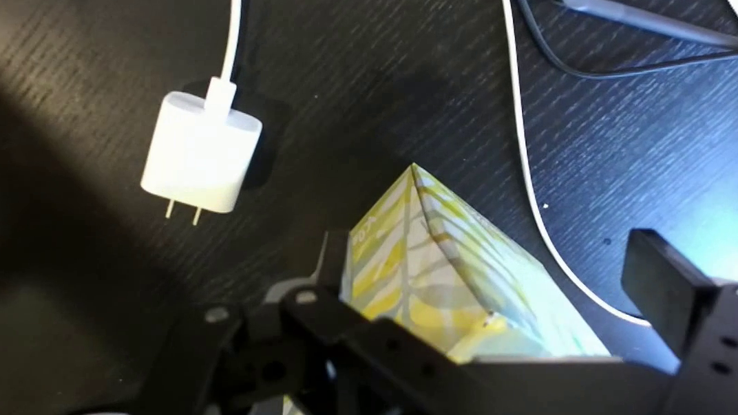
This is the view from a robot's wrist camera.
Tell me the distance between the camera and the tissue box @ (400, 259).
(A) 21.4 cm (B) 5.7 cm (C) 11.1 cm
A

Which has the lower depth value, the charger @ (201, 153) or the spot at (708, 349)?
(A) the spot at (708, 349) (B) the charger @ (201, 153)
A

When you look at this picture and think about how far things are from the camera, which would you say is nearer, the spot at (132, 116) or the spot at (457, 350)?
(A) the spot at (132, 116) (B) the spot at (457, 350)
B

